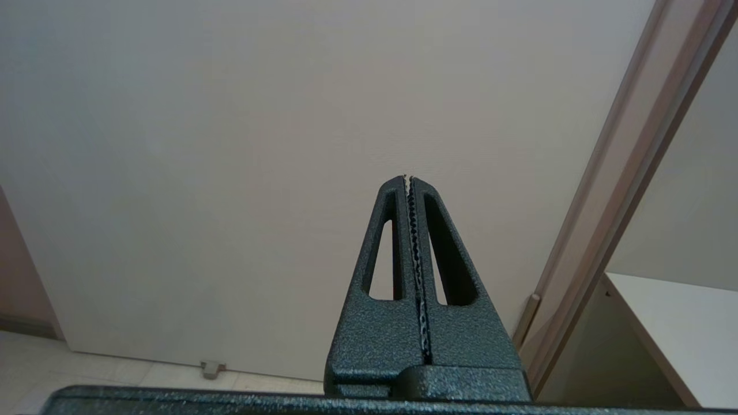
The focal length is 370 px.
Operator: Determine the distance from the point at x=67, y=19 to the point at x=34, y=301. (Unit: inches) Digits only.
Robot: 25.3
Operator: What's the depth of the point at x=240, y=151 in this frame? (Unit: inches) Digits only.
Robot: 21.5
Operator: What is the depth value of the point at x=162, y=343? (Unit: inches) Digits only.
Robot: 30.4
